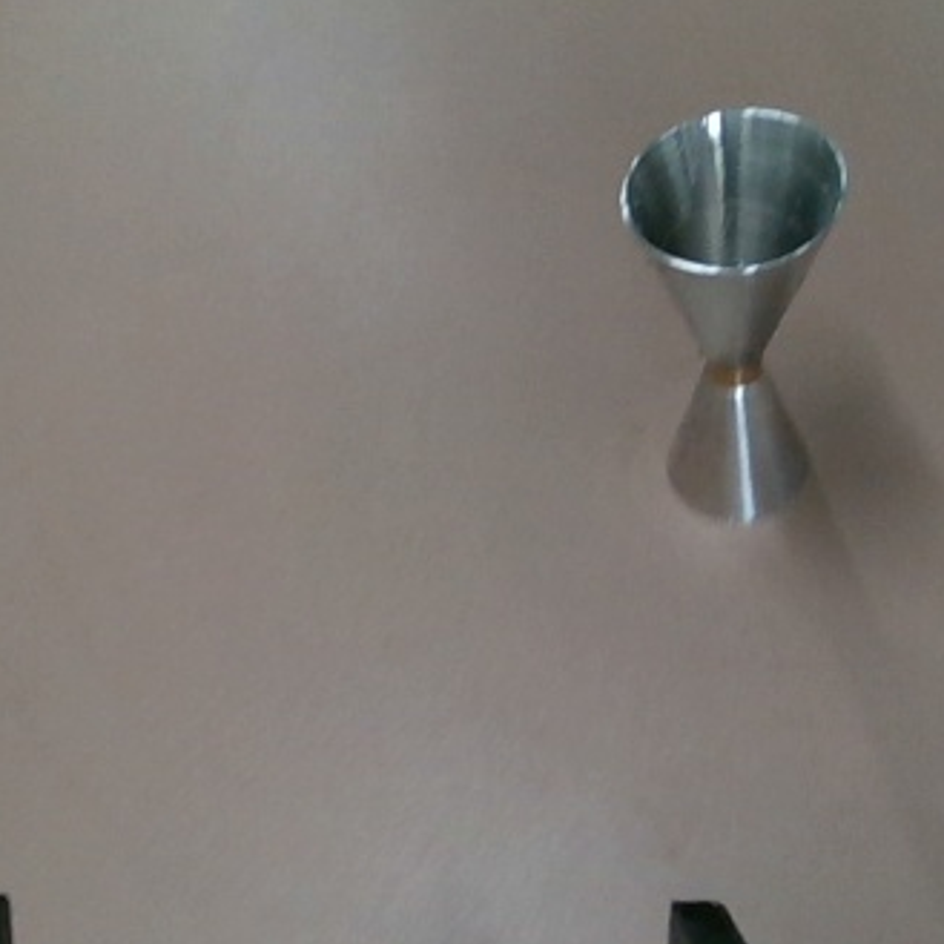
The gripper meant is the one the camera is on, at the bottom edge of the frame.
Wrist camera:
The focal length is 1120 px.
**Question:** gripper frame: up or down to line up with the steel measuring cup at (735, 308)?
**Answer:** up

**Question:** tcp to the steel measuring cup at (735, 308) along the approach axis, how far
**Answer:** ~112 mm

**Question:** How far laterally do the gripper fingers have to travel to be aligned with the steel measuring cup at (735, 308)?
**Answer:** right by 87 mm

